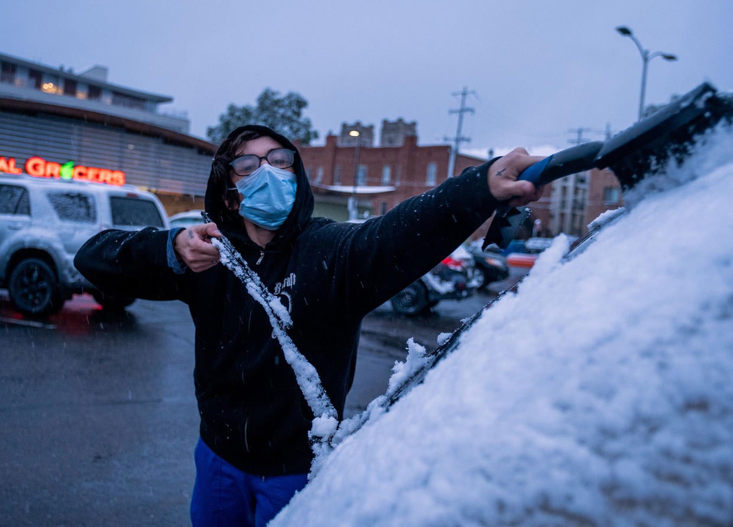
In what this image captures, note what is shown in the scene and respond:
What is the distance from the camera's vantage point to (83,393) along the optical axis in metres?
4.89

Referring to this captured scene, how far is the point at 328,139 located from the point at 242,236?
52.8 m

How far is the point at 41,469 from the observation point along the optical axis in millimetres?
3500

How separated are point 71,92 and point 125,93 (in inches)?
204

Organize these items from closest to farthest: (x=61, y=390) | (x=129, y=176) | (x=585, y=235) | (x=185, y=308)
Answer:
(x=585, y=235) < (x=61, y=390) < (x=185, y=308) < (x=129, y=176)

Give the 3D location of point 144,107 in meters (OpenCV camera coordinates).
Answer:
(-24.33, -17.14, 59.53)

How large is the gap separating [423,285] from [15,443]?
7093mm

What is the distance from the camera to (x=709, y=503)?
0.53 meters

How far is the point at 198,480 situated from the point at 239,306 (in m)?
0.63

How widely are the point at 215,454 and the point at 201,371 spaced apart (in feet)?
0.94

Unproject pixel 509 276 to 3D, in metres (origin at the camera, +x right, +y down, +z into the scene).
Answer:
(5.42, 0.50, 20.55)

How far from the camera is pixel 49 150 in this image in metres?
22.3

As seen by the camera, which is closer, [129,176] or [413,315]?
[413,315]

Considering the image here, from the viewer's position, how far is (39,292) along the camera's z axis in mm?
7727

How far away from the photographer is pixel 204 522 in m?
1.82

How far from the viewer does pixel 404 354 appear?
7.10 m

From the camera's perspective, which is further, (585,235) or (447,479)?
(585,235)

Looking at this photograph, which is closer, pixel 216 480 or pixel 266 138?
pixel 216 480

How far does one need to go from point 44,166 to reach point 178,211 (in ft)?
28.8

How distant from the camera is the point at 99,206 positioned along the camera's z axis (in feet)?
26.6

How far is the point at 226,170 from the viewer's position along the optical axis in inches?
86.4

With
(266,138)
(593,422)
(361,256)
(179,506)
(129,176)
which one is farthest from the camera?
(129,176)

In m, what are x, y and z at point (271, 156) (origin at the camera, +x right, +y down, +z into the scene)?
(-0.38, -0.43, 2.16)
